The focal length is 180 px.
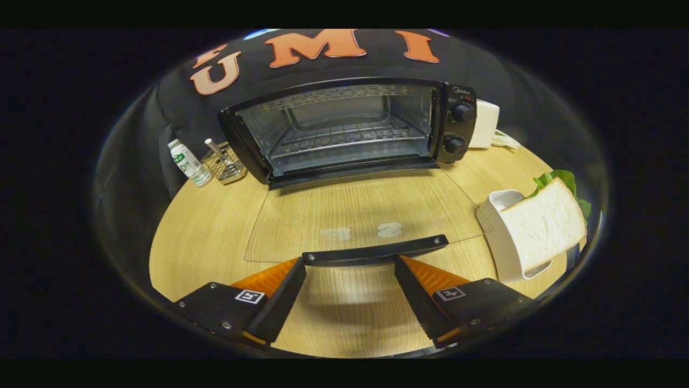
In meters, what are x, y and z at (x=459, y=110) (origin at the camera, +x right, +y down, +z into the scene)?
(0.147, -0.138, 0.171)

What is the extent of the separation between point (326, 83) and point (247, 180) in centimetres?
30.0

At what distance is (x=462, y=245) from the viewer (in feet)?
0.64

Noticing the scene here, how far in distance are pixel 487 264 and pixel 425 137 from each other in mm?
236

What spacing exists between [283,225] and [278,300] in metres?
0.18

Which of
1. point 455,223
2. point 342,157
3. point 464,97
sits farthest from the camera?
point 342,157

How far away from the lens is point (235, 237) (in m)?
0.24

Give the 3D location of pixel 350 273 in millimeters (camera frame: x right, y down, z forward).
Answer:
(2, 98, 192)

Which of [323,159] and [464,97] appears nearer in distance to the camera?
[464,97]

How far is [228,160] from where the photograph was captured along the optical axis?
346mm

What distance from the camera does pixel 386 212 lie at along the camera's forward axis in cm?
24.7

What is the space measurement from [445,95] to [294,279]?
281mm

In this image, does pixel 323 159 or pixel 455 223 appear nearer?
pixel 455 223

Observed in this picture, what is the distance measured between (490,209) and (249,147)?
35.0 cm

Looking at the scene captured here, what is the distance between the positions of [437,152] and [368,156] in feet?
0.38

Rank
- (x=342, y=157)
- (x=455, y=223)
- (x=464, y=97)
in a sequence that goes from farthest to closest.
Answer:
(x=342, y=157) → (x=455, y=223) → (x=464, y=97)

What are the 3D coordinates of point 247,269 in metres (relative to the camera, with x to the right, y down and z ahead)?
(-0.144, 0.111, 0.203)

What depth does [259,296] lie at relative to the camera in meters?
0.07

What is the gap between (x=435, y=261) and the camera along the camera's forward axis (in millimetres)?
188

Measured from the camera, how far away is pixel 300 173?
284 millimetres

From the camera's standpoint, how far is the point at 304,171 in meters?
0.28

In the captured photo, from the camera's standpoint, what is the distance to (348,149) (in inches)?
12.59

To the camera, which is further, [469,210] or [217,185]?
[217,185]
